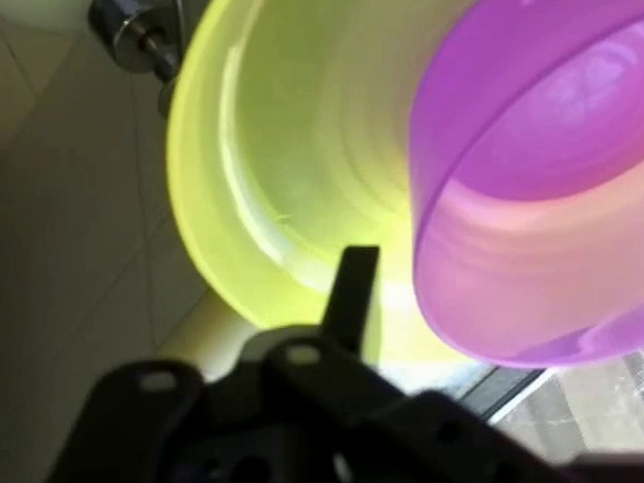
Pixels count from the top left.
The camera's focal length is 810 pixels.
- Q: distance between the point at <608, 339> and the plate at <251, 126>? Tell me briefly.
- I get 11.0 cm.
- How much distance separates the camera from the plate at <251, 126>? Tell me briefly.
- Roughly 19.6 cm.
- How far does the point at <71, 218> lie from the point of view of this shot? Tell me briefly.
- The point at <71, 218> sits about 39.6 cm away.
